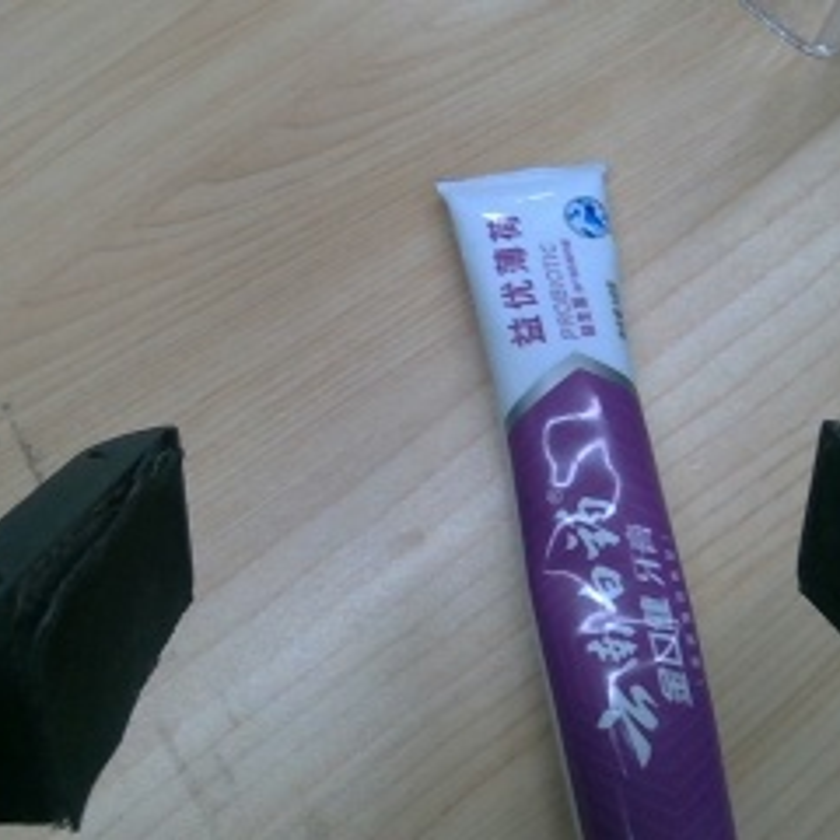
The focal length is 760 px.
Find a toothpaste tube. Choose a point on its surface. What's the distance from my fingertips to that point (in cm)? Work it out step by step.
Where the fingertips would meet: at (481, 470), depth ≈ 11.4 cm
Toothpaste tube: at (614, 617), depth ≈ 15.7 cm
Ahead = object depth − fingertip depth = 15.7 − 11.4 = 4.3 cm
Right of the fingertips ≈ 3.1 cm
Down from the fingertips ≈ 3.3 cm
Straight-line distance = √(ahead² + right² + down²) = √(4.3² + 3.1² + 3.3²) = 6.2 cm
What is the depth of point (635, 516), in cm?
16.3
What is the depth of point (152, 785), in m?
0.180
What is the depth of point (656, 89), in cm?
21.7
